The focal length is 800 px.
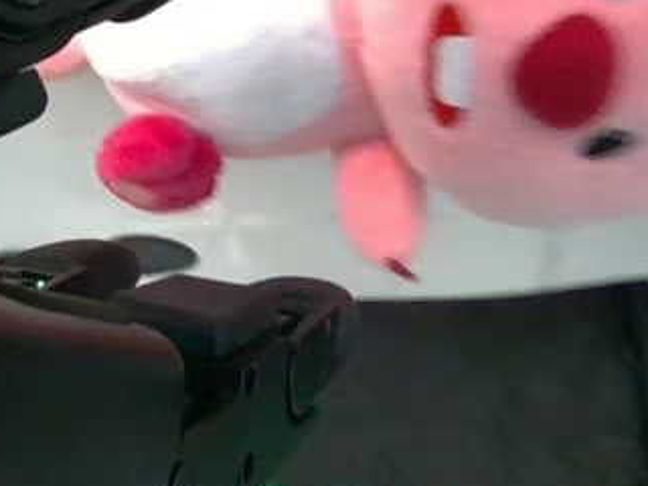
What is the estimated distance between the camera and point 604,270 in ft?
1.782

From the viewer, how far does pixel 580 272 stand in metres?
0.549

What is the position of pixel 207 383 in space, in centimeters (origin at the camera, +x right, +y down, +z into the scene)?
(-1.6, 1.9, 10.8)

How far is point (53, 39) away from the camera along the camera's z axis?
81mm

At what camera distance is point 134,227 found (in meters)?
0.460

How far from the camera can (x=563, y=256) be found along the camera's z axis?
0.525m

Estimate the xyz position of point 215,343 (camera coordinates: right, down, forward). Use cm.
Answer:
(-1.4, 1.3, 10.6)

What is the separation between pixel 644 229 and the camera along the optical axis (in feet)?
1.590

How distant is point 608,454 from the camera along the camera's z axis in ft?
2.650

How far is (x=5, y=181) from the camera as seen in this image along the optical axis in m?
0.406

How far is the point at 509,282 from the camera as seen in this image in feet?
1.862
